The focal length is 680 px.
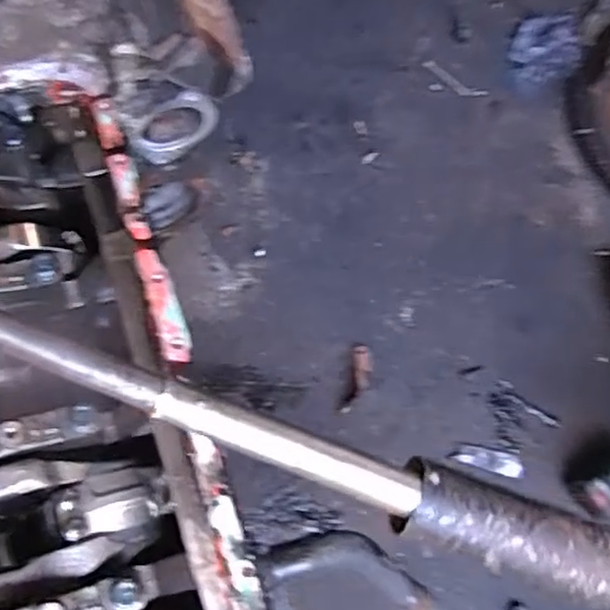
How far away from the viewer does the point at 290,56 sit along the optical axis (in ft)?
4.990

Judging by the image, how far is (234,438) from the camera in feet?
1.231

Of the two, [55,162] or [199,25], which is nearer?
[199,25]

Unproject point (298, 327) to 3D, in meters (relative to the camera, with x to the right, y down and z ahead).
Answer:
(-0.022, 0.042, 1.265)

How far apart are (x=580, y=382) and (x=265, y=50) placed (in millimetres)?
923

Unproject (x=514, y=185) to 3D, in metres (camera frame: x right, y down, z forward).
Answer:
(0.397, -0.237, 1.455)

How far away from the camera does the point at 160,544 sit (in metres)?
0.667

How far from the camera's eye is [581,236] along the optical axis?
1453mm

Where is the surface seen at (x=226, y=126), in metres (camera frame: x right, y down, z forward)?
(-0.175, -0.375, 1.428)

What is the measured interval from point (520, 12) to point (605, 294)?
0.656 metres

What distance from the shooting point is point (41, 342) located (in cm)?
35.4

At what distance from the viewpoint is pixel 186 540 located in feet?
1.947

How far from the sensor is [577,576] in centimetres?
40.2

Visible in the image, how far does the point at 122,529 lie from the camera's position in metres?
0.619

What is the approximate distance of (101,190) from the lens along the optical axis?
2.314 ft

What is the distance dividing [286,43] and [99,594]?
127.4 cm

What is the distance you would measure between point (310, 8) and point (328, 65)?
0.162 m

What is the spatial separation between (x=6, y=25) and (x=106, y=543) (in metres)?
0.541

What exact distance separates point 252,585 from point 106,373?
1.047ft

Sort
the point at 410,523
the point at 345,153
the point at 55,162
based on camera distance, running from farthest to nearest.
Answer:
the point at 345,153, the point at 55,162, the point at 410,523

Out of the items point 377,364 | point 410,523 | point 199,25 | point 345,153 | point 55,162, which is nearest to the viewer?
point 410,523

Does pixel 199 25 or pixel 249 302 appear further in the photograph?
pixel 249 302
